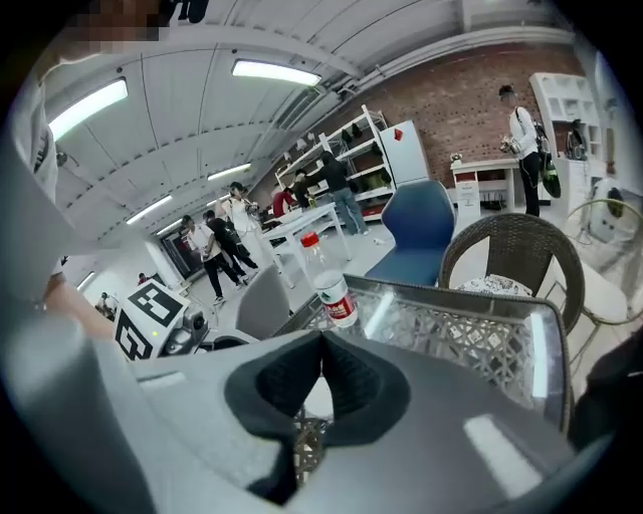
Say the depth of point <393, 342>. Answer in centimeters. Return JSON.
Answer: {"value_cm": 26.4}
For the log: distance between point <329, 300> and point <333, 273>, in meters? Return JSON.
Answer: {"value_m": 0.059}
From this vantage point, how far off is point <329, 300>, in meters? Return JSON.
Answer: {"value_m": 0.298}
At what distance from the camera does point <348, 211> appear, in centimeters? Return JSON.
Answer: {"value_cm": 269.0}
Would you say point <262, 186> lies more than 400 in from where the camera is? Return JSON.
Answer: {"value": false}
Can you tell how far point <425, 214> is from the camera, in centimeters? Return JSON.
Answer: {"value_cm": 74.9}
